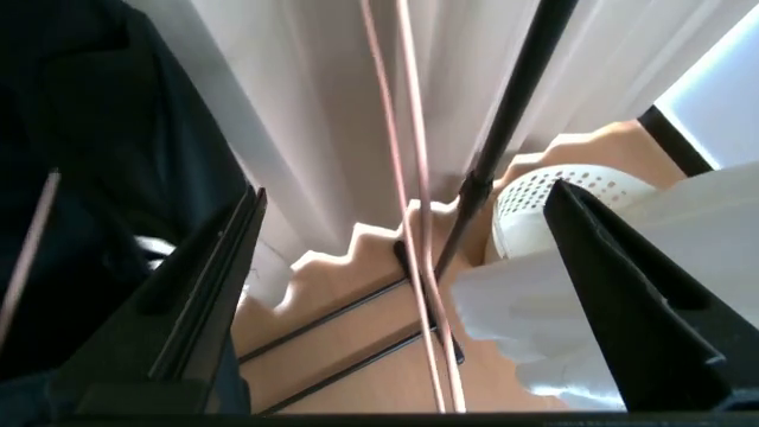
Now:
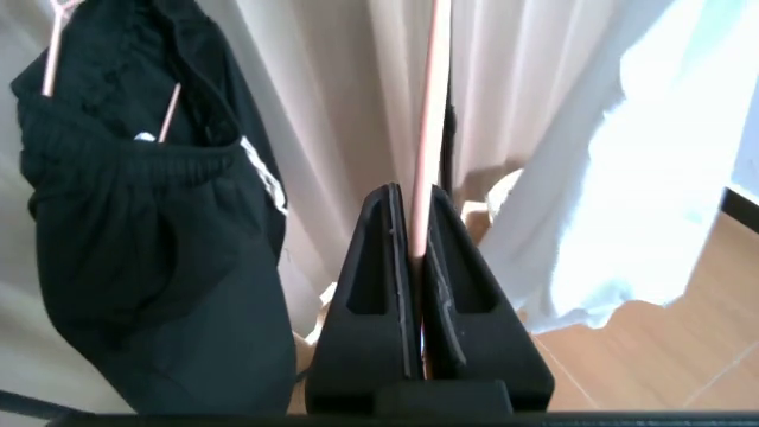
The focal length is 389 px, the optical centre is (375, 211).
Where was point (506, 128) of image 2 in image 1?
[533, 114]
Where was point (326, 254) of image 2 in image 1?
[301, 230]
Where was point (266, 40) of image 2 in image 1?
[231, 19]
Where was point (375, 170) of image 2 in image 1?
[370, 158]
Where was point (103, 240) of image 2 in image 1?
out of view
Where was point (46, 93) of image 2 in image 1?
out of view
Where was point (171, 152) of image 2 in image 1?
[14, 350]
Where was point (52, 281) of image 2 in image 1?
out of view
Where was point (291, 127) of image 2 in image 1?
[265, 125]
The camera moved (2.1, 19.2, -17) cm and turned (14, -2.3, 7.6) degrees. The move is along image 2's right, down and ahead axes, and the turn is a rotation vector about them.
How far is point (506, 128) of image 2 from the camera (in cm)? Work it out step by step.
Match in image 1: (533, 114)
Lens distortion: small
With the camera's turn undone = (533, 114) rotated by (-14, 2.3, -7.6) degrees = (538, 189)
Shift in y = 189 - 128 = 61 px
Pixels from centre = 189 - 211 = -22 px
Depth = (focal length · move down - pixels from centre · move ahead) / shift = (389 · 19.2 - (-22) · (-17)) / 61 = (7468.8 - 374) / 61 = 7094.8 / 61 = 116.3 cm
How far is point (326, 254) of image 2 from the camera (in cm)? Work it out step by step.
Match in image 1: (301, 230)
Lens distortion: small
With the camera's turn undone = (301, 230) rotated by (-14, 2.3, -7.6) degrees = (324, 337)
Shift in y = 337 - 254 = 83 px
Pixels from centre = 337 - 211 = 126 px
Depth = (focal length · move down - pixels from centre · move ahead) / shift = (389 · 19.2 - 126 · (-17)) / 83 = (7468.8 - (-2142)) / 83 = 9610.8 / 83 = 115.8 cm
